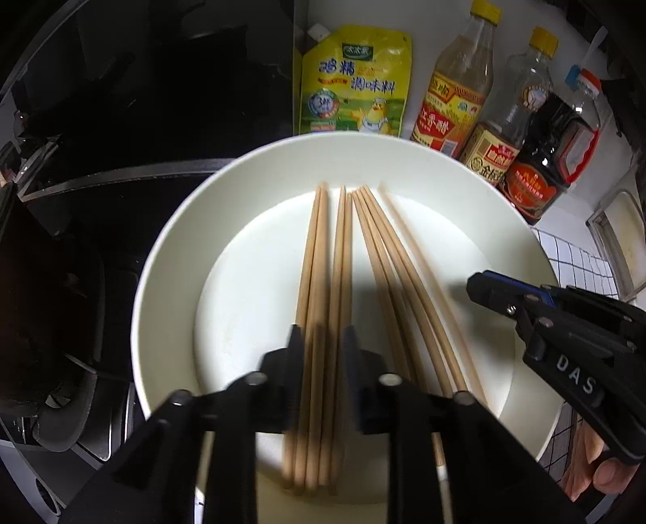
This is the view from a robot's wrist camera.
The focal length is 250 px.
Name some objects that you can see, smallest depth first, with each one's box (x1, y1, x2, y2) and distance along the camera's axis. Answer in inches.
1. wooden chopstick: [357, 192, 428, 392], 5.8 in
2. wooden chopstick: [318, 186, 346, 486], 6.4 in
3. wooden chopstick: [282, 187, 321, 488], 6.4 in
4. wooden chopstick: [306, 189, 329, 493], 6.9 in
5. wooden chopstick: [294, 188, 328, 493], 7.3 in
6. yellow seasoning packet: [299, 25, 412, 137], 8.5 in

